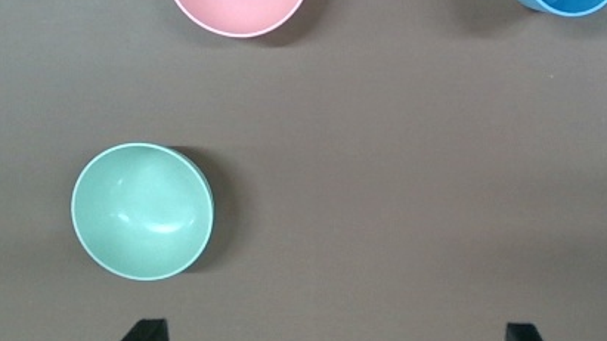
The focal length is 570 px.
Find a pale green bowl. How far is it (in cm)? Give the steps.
Location: (142, 200)
Endpoints: (71, 211), (213, 211)
Apparent size = 213 - 71 = 142 px
Real size ~ 13.4 cm
Distance from the camera = focal length * real size / apparent size = 570 * 13.4 / 142 = 53.8 cm
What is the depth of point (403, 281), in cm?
60.9
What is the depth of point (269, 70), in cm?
58.2
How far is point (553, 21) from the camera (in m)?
0.58
